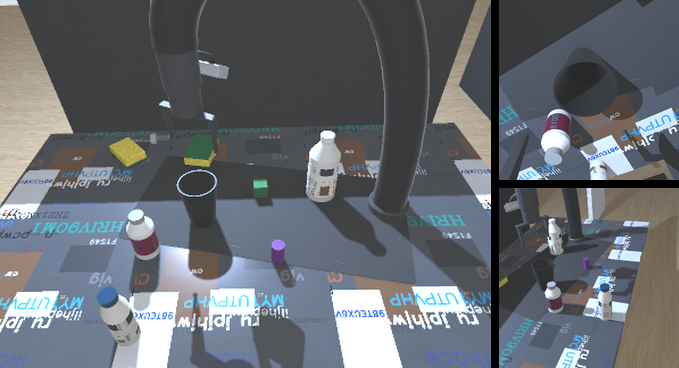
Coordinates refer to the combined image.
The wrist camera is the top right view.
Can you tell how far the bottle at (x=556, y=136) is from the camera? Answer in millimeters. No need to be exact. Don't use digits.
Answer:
Two hundred ninety-three millimetres
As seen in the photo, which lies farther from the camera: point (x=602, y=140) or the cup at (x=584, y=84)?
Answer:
Point (x=602, y=140)
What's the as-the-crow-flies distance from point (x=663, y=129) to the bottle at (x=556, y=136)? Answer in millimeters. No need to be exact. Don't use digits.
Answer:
Two hundred sixty millimetres
